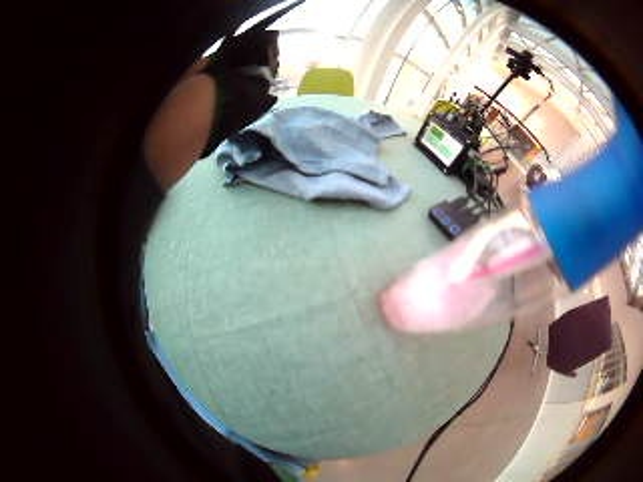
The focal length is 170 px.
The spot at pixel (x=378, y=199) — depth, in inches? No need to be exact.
9
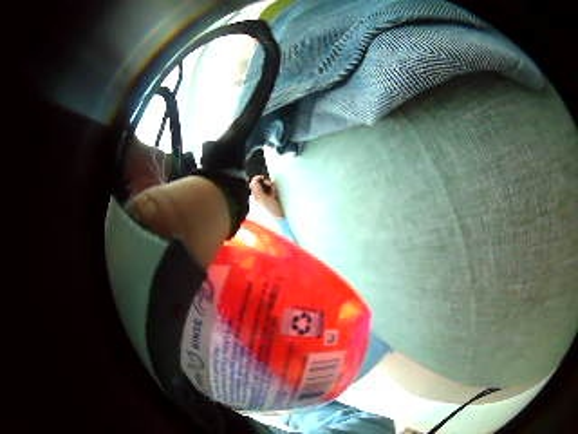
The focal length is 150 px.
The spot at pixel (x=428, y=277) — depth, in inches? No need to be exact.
4
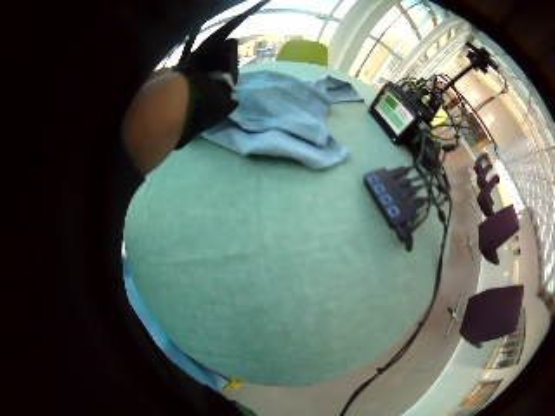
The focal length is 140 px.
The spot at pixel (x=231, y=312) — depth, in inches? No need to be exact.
4
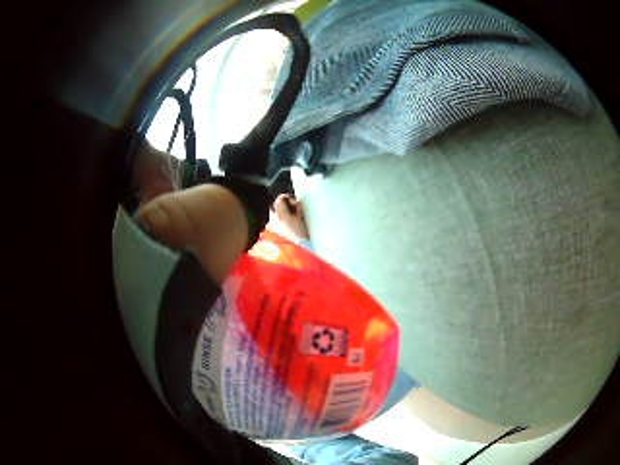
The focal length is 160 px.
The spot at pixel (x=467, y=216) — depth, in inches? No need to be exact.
3
